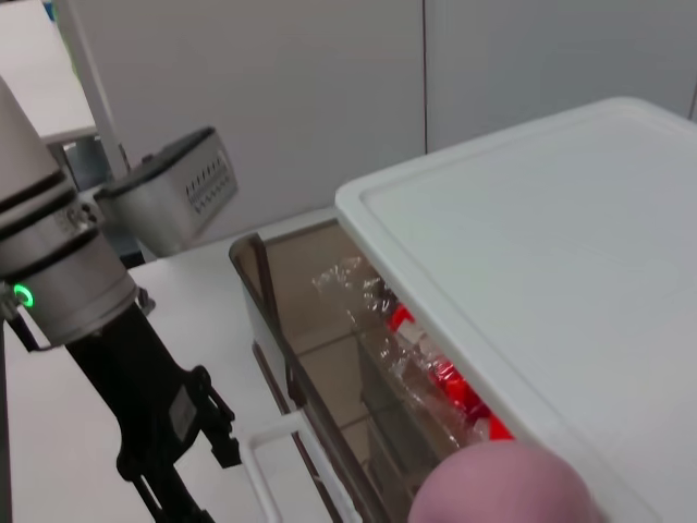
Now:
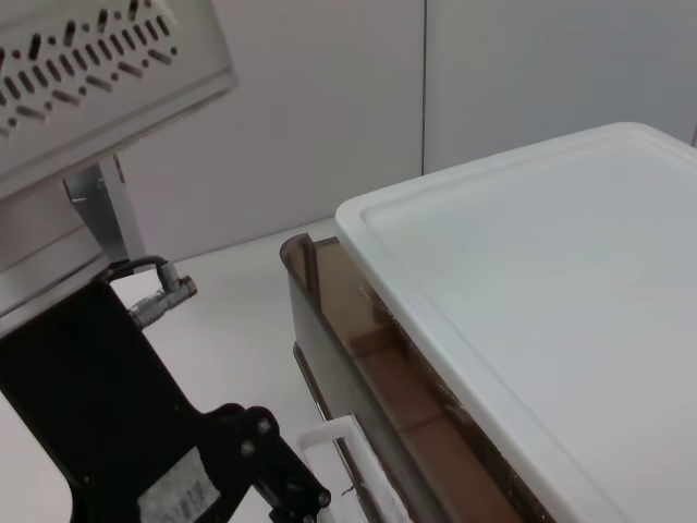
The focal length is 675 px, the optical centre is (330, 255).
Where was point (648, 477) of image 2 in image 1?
[642, 438]
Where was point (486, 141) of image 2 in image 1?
[484, 120]
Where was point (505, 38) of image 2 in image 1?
[500, 17]
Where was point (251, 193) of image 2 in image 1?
[253, 180]
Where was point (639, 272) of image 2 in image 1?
[633, 243]
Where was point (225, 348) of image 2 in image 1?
[233, 333]
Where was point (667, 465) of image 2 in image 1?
[660, 426]
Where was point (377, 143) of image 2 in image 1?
[376, 126]
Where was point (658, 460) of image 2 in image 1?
[651, 421]
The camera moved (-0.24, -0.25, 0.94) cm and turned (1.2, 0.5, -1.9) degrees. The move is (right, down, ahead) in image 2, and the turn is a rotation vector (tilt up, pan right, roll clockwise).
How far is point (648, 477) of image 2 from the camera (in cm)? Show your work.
Match in image 1: (642, 438)
Lens distortion: small
Without the rotation = (642, 438) rotated by (-1.2, -0.5, 1.9) degrees = (630, 463)
Shift in x = 630 - 648 = -18 px
Pixels from centre = 630 - 330 = 300 px
Depth = (focal length × move right - pixels from centre × move ahead) / shift = (675 × (-0.24) - 300 × 0.94) / (-18) = (-162 - 282) / (-18) = -444 / (-18) = 24.7 cm
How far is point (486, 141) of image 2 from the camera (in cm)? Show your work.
Match in image 1: (484, 120)
Lens distortion: small
Without the rotation = (484, 120) rotated by (-1.2, -0.5, 1.9) degrees = (481, 140)
Shift in x = 481 - 486 = -5 px, too small to triangulate
Estimated depth ≈ 74.7 cm
